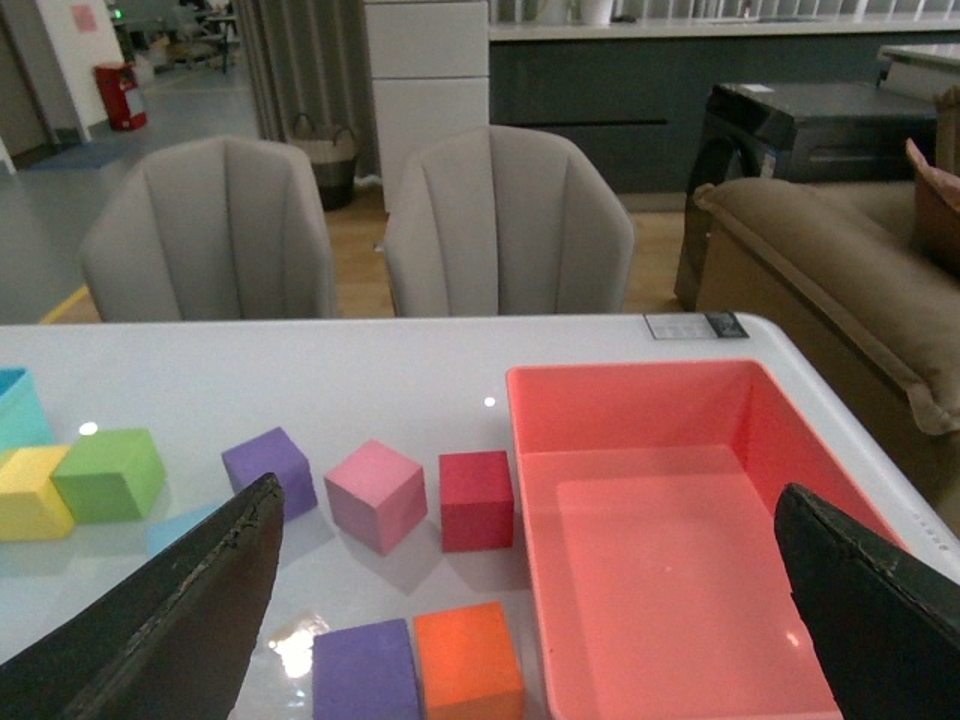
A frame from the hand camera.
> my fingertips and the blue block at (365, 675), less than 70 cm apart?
Yes.
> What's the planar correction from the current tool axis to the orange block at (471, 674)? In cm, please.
Left: 1.4 cm; down: 27.8 cm.
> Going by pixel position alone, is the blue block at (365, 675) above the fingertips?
No.
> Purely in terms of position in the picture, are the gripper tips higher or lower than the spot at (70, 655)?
Higher.
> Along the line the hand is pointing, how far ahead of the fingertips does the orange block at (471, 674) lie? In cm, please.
14.7 cm.
